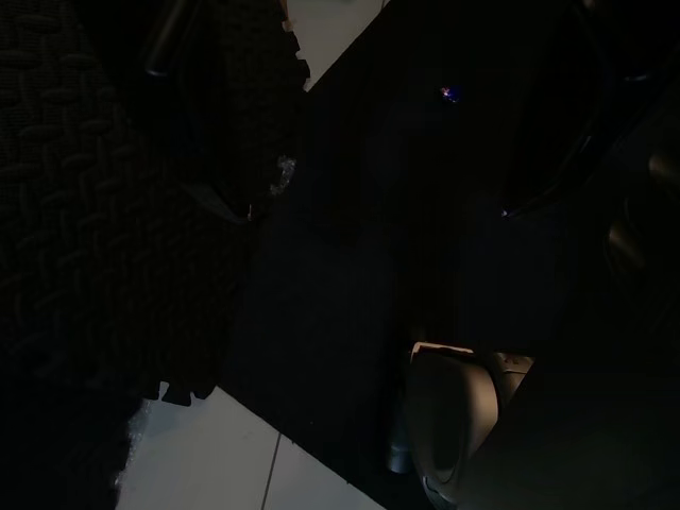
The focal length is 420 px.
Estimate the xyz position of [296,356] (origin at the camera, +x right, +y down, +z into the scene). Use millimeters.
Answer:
(-58, 127, 569)

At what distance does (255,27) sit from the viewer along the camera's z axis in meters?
0.51

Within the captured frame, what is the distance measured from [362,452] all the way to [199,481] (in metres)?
0.20

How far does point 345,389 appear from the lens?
56.5cm

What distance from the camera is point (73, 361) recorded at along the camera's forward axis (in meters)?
0.33

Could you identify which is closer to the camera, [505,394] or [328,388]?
[505,394]

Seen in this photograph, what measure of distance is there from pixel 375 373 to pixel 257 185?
30.1cm

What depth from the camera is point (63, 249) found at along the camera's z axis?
30.6cm

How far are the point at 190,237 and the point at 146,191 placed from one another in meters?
0.08

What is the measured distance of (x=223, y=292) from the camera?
52.5cm

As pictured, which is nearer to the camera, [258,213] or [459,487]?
[459,487]

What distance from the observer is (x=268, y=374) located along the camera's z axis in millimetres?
558

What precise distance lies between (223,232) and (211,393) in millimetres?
201

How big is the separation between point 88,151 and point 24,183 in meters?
0.05

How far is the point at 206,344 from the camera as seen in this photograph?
0.50 m

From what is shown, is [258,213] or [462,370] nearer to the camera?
[462,370]

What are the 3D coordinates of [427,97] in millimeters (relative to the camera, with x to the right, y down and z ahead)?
(153, -288, 737)

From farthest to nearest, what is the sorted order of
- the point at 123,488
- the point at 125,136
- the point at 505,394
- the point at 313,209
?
the point at 313,209, the point at 123,488, the point at 125,136, the point at 505,394

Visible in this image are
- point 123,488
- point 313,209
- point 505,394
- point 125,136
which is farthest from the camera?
point 313,209

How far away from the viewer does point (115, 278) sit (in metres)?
0.35

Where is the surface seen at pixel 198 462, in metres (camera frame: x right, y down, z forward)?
(-0.168, 0.238, 0.499)

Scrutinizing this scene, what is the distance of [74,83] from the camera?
0.30 meters

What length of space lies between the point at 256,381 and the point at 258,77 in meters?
0.39
